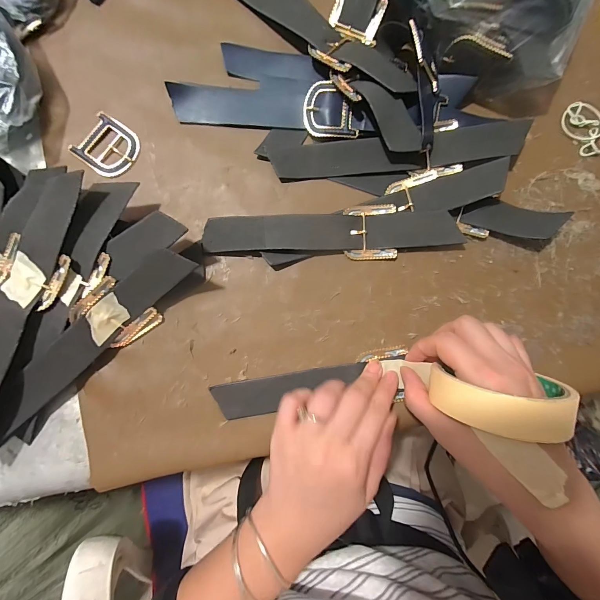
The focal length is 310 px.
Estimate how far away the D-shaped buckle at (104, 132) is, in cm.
28.1
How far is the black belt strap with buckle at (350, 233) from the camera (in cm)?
27.9
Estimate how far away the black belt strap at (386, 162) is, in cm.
28.3
